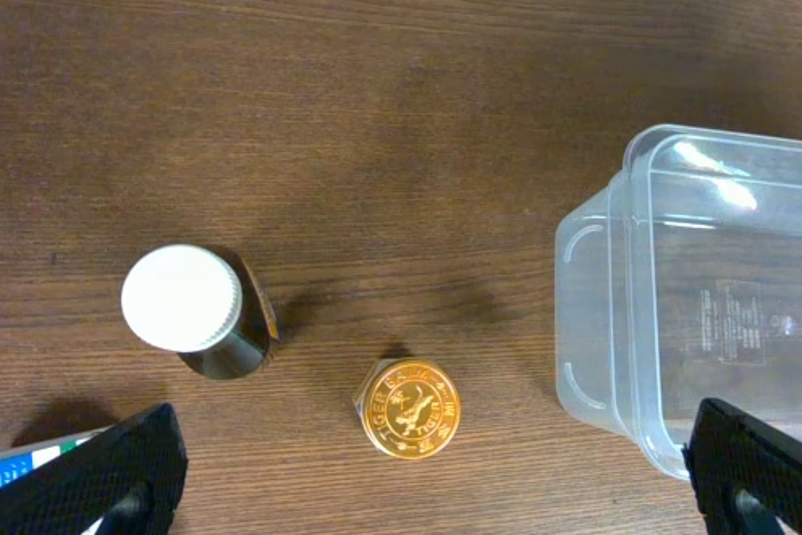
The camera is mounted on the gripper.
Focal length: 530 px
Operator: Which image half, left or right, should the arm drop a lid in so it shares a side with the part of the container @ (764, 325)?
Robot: right
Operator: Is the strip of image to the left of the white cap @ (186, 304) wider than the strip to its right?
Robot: no
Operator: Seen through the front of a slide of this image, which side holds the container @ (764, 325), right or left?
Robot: right
